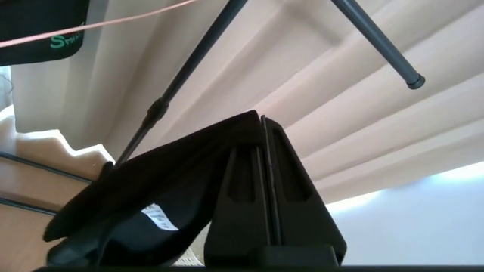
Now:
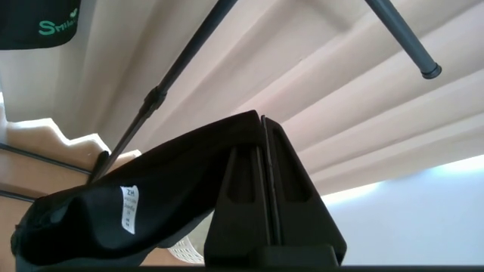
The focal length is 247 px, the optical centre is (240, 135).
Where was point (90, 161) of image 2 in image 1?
[95, 171]
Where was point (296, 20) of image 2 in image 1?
[290, 34]
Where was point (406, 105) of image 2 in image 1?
[402, 113]
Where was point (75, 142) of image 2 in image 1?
[80, 153]
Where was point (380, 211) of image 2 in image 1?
[381, 219]
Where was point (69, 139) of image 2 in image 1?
[75, 150]
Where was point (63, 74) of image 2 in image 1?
[72, 87]
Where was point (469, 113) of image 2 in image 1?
[463, 121]
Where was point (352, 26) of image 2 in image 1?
[342, 40]
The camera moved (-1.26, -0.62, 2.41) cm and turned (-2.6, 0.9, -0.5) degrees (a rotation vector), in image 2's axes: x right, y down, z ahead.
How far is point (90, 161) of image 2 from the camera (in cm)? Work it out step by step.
Same point in image 1: (95, 171)
Lens distortion: small
With the camera's turn undone = (95, 171) rotated by (2.6, -0.9, 0.5) degrees = (90, 159)
Parallax in y = 159 - 161 = -2 px, too small to triangulate
Estimated depth ~ 105.9 cm
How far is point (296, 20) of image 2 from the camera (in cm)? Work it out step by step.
Same point in image 1: (290, 34)
Lens distortion: small
With the camera's turn undone = (290, 34) rotated by (2.6, -0.9, 0.5) degrees = (288, 21)
Parallax in x = 288 - 296 = -8 px, too small to triangulate
Estimated depth ~ 58.7 cm
